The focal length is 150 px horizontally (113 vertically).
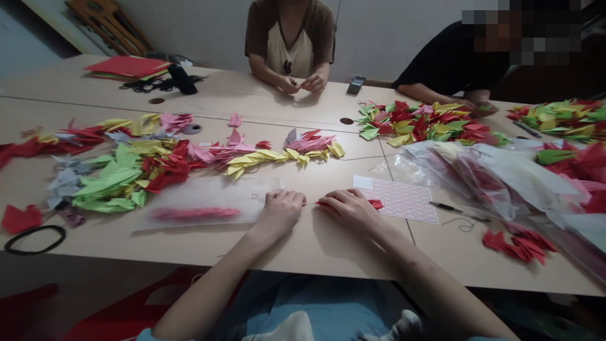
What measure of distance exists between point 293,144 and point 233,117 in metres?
0.241

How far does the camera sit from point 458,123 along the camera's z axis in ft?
1.799

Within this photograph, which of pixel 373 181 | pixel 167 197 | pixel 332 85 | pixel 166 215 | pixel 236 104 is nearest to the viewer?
pixel 166 215

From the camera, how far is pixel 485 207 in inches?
15.42

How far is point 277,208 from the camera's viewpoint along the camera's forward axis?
0.912 feet

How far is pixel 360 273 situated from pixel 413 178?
1.108 ft

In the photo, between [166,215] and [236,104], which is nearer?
[166,215]

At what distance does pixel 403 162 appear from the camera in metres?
0.473

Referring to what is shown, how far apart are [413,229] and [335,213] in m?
0.187

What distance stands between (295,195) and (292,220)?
2.49 inches

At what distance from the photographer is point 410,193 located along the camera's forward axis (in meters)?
0.402

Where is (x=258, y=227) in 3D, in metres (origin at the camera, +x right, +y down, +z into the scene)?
(-0.076, 0.128, 0.255)

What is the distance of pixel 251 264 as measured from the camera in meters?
0.237

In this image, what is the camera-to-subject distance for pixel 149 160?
1.104 feet

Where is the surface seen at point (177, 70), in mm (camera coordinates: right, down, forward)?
(-436, -459, 512)

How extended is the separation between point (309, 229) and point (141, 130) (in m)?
0.586

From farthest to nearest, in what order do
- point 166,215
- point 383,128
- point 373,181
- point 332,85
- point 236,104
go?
point 332,85
point 236,104
point 383,128
point 373,181
point 166,215

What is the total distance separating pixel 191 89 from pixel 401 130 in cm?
82.1

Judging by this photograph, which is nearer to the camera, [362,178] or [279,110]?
[362,178]

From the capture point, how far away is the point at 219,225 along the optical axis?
0.286 metres

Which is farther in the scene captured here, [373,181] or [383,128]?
[383,128]

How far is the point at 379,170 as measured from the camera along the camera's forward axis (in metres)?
0.442

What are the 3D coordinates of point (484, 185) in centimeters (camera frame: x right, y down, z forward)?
(45.2, 5.0, 39.0)
